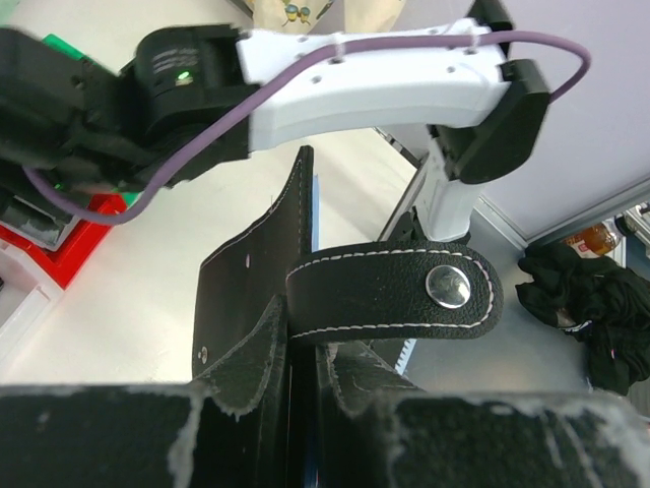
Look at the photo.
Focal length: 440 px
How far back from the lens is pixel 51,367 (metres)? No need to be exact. Approximately 0.42 metres
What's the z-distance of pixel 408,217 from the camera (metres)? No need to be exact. Approximately 0.75 metres
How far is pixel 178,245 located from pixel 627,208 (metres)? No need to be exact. Approximately 0.78 metres
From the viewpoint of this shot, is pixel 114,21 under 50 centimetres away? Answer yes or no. No
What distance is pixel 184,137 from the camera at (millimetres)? Approximately 252 millimetres
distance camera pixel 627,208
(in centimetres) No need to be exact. Approximately 81 centimetres
